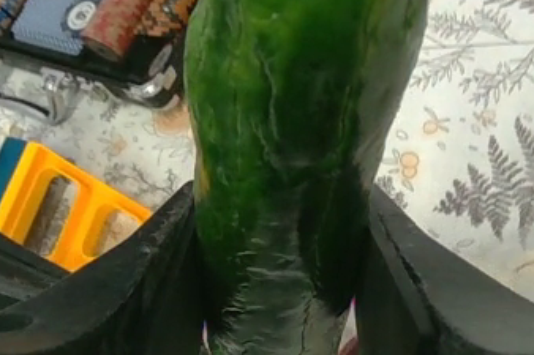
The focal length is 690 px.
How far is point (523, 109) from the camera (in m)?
0.390
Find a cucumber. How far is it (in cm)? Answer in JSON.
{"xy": [307, 27], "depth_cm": 6.7}
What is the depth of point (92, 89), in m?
0.512
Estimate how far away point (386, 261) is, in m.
0.098
